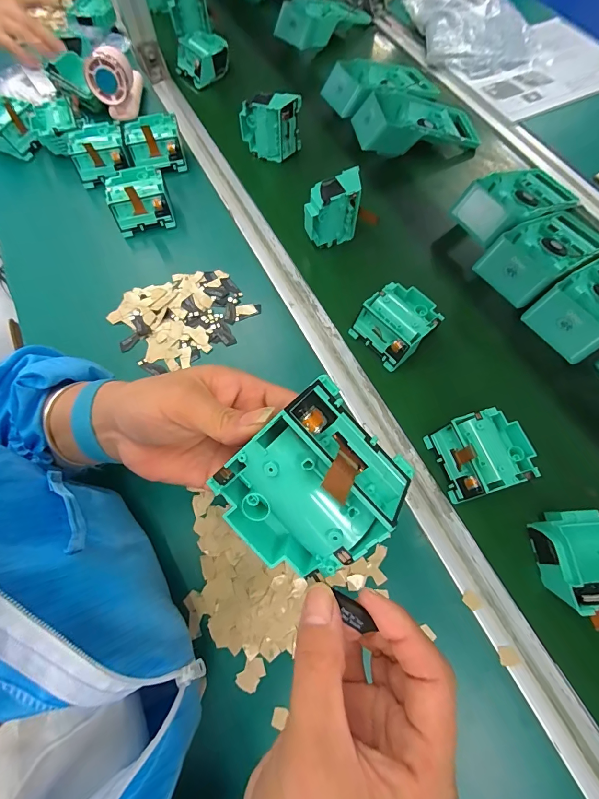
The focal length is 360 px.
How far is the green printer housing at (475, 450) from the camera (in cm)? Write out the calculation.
Opposite edges: (438, 463), (525, 434)
True size ≈ 9.1 cm
Apparent size = √((525 - 438)² + (463 - 434)²) = 92 px
Distance = focal length · true size / apparent size = 360 · 9.1 / 92 = 35.6 cm
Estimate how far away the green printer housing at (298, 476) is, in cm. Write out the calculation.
Opposite edges: (253, 550), (375, 439)
True size ≈ 8.6 cm
Apparent size = √((375 - 253)² + (550 - 439)²) = 165 px
Distance = focal length · true size / apparent size = 360 · 8.6 / 165 = 18.8 cm
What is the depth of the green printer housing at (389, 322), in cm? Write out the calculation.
Opposite edges: (419, 291), (367, 345)
True size ≈ 8.7 cm
Apparent size = √((419 - 367)² + (345 - 291)²) = 75 px
Distance = focal length · true size / apparent size = 360 · 8.7 / 75 = 41.8 cm
